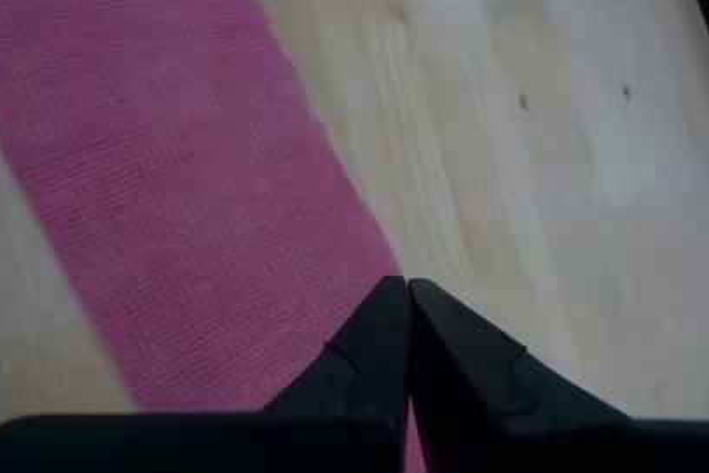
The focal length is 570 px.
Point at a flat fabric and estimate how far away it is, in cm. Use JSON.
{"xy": [140, 147], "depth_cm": 18.9}
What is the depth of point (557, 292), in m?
0.246
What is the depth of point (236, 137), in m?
0.204
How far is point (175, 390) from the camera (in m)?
0.175
